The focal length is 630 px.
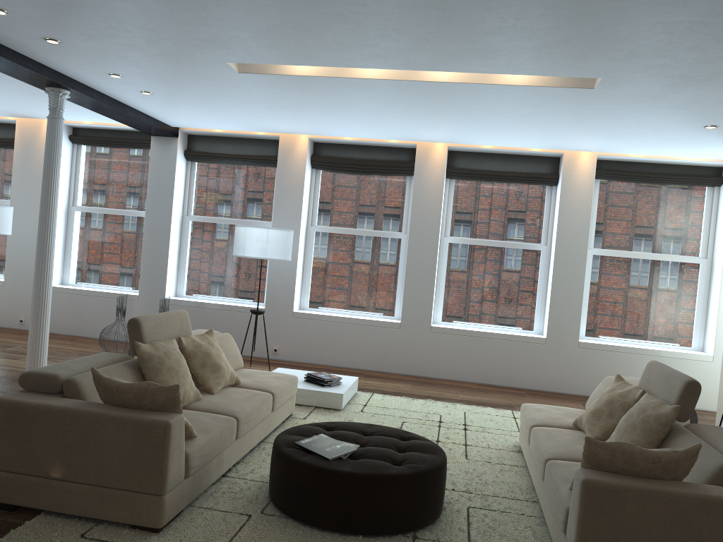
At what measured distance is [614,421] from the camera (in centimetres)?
413

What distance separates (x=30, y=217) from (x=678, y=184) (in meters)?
8.79

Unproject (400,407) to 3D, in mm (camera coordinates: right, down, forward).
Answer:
(391, 1364, 6251)

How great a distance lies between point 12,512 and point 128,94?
4.74 m

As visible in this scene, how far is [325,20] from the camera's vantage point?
4.07 m

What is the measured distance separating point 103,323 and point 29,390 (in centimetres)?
566

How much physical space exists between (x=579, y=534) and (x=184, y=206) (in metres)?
7.38

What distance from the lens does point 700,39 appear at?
383cm

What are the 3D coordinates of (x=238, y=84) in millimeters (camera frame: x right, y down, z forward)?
(-1151, -1755, 5883)

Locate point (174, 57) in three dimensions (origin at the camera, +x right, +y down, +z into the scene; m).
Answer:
(-1.55, -1.78, 5.21)

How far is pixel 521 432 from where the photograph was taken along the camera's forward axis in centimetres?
514

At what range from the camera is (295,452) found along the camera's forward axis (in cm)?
351

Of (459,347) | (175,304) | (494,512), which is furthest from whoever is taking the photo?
(175,304)

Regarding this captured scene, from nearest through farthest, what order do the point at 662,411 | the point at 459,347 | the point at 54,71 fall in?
the point at 662,411 → the point at 54,71 → the point at 459,347

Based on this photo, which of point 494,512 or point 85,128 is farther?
point 85,128

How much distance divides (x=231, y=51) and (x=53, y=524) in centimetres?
351

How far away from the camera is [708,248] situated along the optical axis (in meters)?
7.88

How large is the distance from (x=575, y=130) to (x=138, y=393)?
517 centimetres

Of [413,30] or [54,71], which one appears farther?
[54,71]

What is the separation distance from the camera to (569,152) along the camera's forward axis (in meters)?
7.80

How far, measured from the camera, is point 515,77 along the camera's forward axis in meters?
5.13

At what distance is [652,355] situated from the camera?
7.67m
